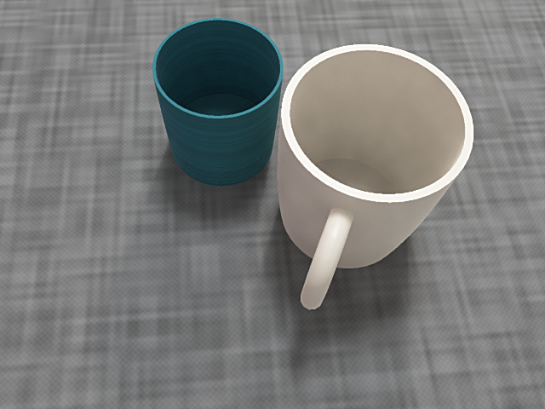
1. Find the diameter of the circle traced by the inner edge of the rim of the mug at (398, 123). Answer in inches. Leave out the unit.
2.9
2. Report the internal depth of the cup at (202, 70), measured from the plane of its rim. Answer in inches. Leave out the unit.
2.3
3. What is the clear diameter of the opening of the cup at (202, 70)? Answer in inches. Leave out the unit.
2.4
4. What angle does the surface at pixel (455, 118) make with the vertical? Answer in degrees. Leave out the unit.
0
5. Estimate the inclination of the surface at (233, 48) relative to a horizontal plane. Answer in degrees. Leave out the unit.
89
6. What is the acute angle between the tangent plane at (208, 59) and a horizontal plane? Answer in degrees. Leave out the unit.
89
